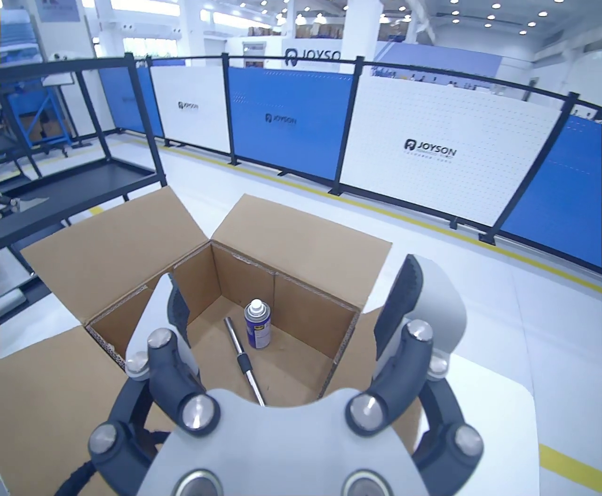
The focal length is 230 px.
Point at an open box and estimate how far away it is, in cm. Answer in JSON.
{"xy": [320, 309], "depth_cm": 36.1}
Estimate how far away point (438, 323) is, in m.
0.08
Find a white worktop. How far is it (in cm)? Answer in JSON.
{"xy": [480, 422], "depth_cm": 34.5}
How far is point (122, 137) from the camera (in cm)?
332.8
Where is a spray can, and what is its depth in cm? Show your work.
Position in the image: (257, 327)
Opposite edges: (245, 324), (271, 323)
Apparent span = √((271 − 245)² + (324 − 323)²) = 26 px
Real span ≈ 3.9 cm
Depth = focal length × real span ÷ apparent span = 230 × 3.9 ÷ 26 = 34.5 cm
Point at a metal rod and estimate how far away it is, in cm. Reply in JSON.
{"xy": [241, 357], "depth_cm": 39.0}
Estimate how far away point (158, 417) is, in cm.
21.5
